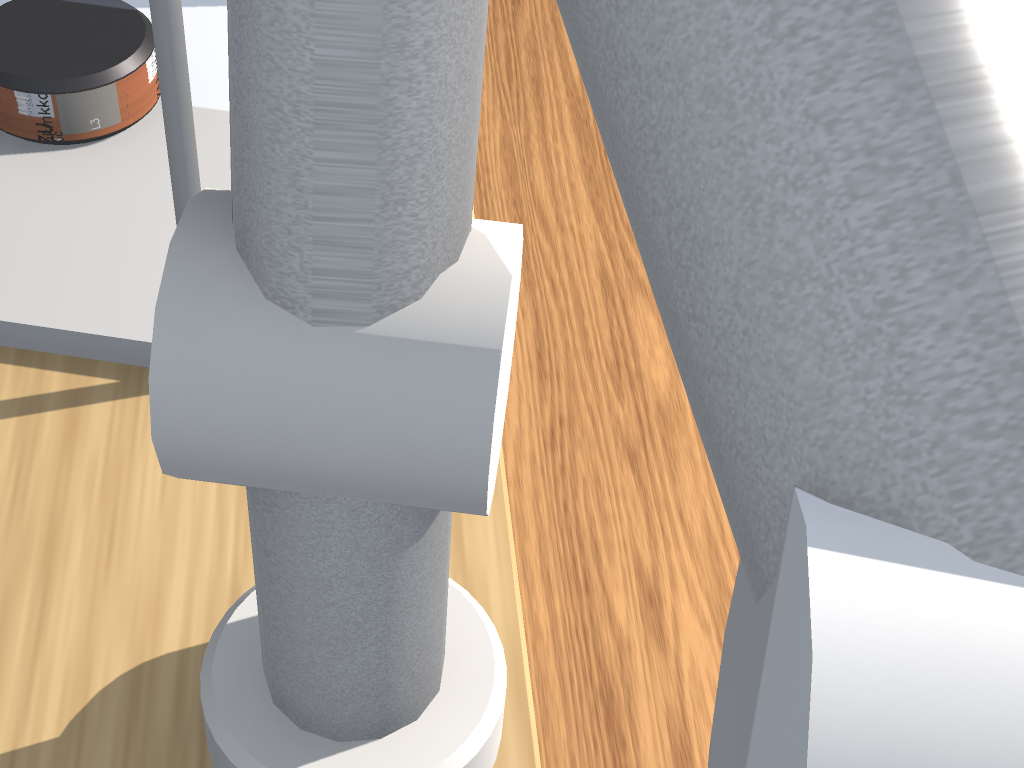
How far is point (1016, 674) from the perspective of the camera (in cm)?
14.0

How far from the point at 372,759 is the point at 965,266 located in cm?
32.7

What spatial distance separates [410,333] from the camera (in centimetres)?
33.6

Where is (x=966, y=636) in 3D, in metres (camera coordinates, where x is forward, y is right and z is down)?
(0.143, 0.044, 0.024)

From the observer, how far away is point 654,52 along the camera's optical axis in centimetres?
17.2

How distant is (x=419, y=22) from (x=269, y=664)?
21.6cm

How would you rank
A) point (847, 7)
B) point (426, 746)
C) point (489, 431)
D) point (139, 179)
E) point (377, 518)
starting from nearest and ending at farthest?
1. point (847, 7)
2. point (489, 431)
3. point (377, 518)
4. point (426, 746)
5. point (139, 179)

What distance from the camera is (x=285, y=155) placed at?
0.317 meters

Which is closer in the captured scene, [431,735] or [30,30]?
[431,735]

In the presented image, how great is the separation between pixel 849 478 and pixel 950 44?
48mm

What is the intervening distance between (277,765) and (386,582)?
0.082m

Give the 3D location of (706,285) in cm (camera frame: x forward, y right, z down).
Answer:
(17.0, 2.2, -1.1)

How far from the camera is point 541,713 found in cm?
128.6

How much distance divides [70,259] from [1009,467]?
535 mm

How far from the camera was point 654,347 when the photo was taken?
1627mm

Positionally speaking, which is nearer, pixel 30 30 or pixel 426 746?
pixel 426 746

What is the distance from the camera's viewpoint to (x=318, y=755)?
443mm

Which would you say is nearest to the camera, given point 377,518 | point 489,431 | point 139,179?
point 489,431

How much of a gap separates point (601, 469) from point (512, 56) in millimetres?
755

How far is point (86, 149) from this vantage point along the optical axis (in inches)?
26.82

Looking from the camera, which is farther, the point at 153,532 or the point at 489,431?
the point at 153,532

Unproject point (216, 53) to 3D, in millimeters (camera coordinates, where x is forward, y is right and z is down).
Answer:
(744, -148, -165)

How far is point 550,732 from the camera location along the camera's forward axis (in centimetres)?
127.4
